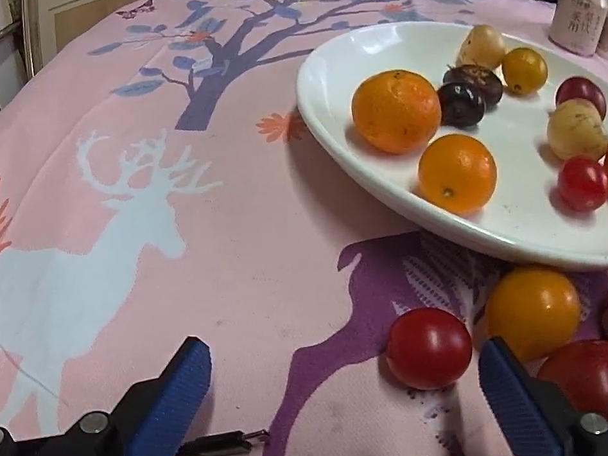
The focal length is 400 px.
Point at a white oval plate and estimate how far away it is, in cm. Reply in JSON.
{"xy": [573, 228], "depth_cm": 17.9}
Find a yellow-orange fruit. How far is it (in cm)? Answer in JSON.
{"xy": [533, 309], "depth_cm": 12.7}
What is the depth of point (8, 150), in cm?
21.3
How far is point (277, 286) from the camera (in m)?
0.164
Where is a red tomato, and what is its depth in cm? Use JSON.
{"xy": [429, 348], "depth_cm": 12.4}
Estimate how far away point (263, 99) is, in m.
0.259
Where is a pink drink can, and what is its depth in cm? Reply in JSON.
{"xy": [578, 14], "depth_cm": 35.2}
